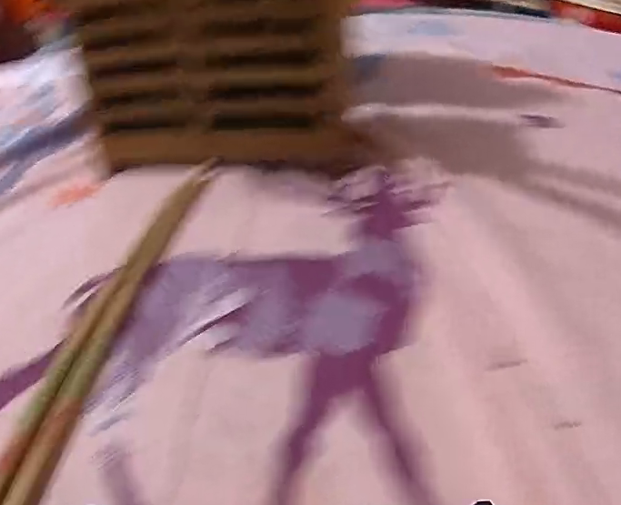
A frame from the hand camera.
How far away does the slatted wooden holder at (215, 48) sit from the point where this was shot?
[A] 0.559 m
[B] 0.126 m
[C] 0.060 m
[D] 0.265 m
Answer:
[D] 0.265 m
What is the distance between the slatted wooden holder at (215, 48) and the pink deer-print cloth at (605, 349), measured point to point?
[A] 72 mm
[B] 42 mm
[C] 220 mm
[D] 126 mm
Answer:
[C] 220 mm
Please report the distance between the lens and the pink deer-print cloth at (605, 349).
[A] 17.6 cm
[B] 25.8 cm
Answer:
[A] 17.6 cm
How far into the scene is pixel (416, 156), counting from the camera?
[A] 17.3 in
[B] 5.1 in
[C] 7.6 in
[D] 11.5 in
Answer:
[D] 11.5 in
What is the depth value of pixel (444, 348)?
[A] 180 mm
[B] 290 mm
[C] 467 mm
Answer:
[A] 180 mm
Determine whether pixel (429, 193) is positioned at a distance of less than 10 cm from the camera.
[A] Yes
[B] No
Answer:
[B] No
